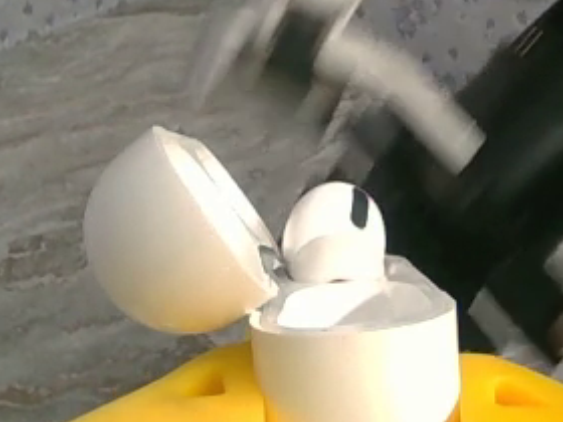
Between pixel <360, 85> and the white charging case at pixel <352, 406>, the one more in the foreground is the white charging case at pixel <352, 406>.
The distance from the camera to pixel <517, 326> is 21.5 centimeters.
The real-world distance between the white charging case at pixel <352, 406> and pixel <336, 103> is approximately 14.7 centimeters.
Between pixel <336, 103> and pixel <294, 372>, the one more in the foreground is pixel <294, 372>.
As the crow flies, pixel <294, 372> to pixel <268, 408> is 0.6 centimeters.
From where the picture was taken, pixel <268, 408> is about 7.9 centimeters away.
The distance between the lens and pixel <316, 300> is 8.2 centimeters.
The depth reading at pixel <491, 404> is 7.8 centimeters.
